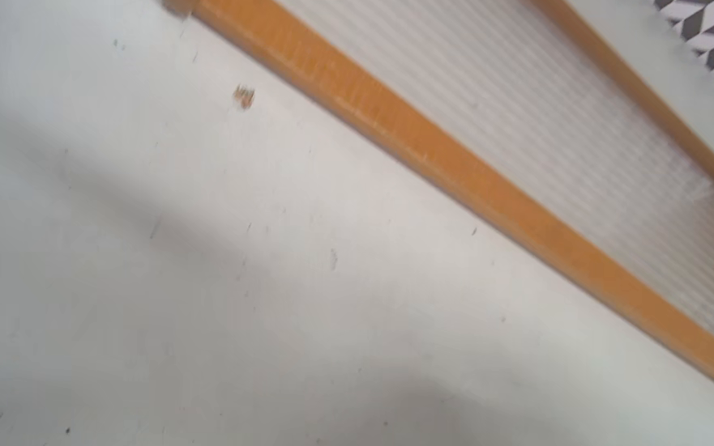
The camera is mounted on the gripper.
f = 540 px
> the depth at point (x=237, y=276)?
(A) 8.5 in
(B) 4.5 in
A
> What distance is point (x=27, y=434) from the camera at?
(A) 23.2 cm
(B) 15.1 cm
B
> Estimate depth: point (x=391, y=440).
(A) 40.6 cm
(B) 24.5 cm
B
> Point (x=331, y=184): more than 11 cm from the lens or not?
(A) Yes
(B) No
A
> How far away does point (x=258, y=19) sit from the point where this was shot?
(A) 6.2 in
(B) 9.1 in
B
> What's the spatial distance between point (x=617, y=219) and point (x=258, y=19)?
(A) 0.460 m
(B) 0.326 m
B
